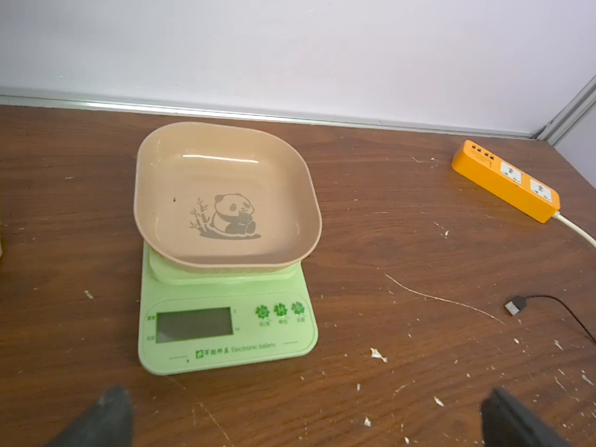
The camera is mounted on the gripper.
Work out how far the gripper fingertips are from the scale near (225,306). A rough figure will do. I estimate 7 in.
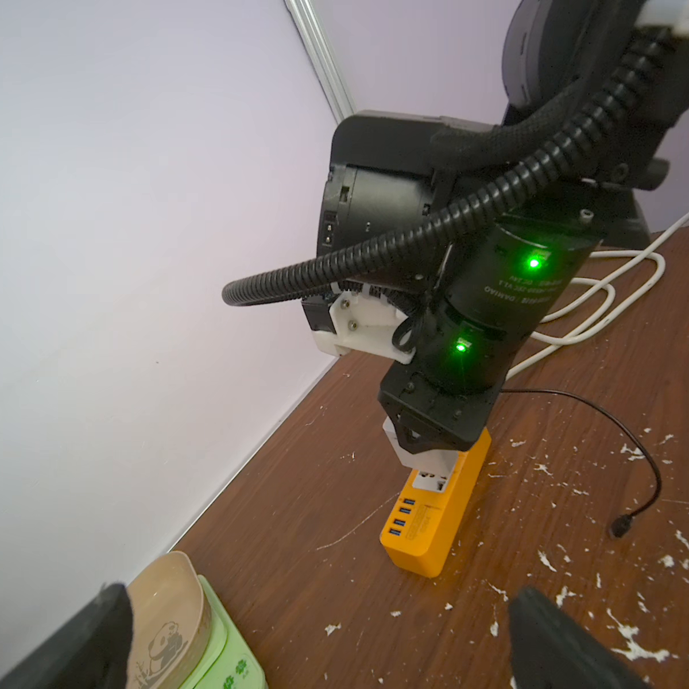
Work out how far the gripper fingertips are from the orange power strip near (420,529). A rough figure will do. I estimate 11 in.
